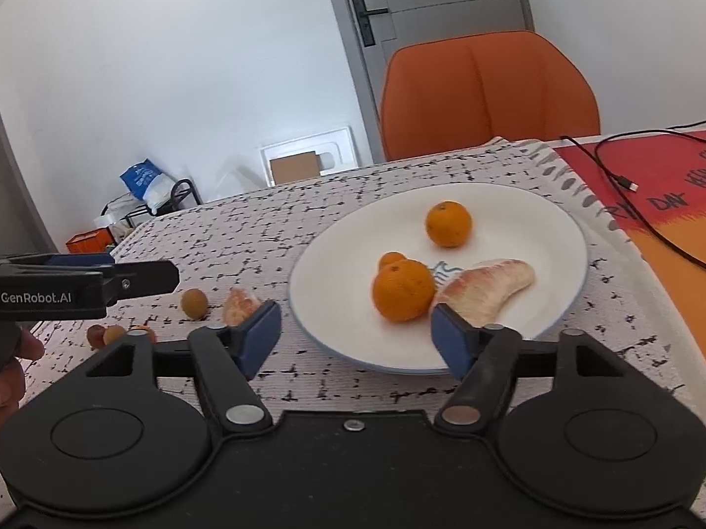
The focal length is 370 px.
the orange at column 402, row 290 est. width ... 40 mm
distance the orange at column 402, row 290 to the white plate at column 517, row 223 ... 118 mm
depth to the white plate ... 271 mm
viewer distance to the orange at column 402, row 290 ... 221 mm
